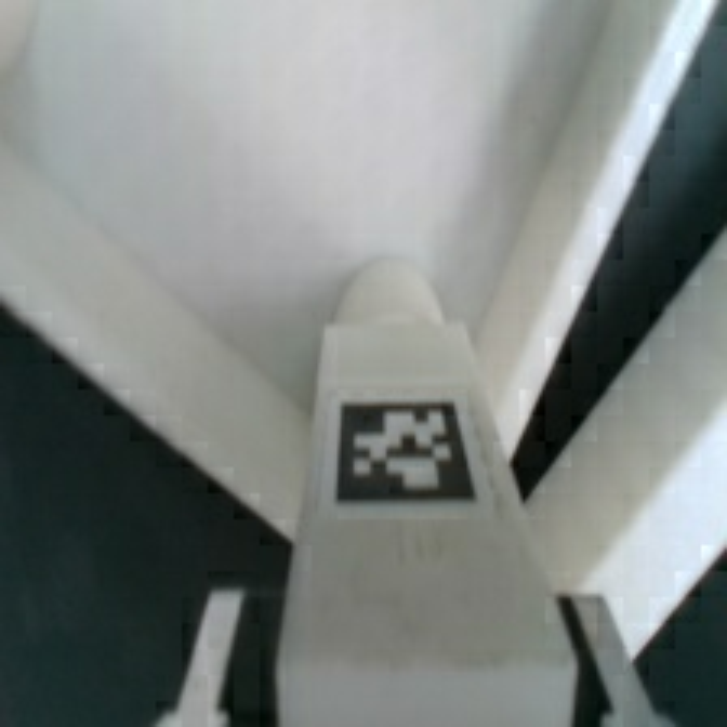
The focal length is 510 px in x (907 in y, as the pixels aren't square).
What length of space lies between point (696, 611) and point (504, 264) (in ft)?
0.31

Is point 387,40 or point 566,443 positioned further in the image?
point 566,443

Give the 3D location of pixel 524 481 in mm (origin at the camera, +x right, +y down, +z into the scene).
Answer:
(46, 21, 153)

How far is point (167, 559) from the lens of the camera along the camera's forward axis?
15.7 centimetres

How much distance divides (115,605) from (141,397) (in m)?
0.07

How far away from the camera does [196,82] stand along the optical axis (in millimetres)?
125

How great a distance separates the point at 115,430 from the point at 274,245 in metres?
0.06

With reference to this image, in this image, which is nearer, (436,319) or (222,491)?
(436,319)

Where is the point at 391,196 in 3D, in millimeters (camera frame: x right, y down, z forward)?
(6, -23, 132)

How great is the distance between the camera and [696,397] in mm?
121

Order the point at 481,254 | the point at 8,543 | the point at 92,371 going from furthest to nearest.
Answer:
1. the point at 8,543
2. the point at 481,254
3. the point at 92,371

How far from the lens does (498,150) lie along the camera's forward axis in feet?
0.43

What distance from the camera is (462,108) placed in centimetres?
12.8

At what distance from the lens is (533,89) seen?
0.417 feet

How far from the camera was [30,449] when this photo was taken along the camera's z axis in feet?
0.49

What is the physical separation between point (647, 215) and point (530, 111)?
37 mm

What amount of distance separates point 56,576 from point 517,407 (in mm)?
140

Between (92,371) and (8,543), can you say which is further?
(8,543)

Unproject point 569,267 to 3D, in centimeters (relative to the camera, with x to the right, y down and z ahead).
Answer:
(4.3, -1.1, 11.1)

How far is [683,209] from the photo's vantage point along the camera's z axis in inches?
5.34

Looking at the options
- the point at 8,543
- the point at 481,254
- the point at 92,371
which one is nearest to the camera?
the point at 92,371

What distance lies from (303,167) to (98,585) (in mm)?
99

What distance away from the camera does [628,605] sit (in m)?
0.13
